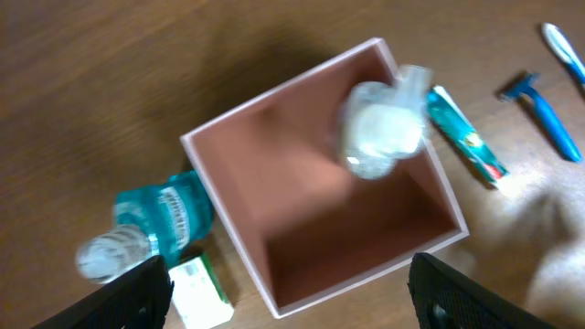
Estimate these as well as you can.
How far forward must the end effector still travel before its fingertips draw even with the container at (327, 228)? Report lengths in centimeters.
around 21.9 cm

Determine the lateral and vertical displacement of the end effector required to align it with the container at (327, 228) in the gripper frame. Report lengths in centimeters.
right: 4.1 cm; down: 15.4 cm

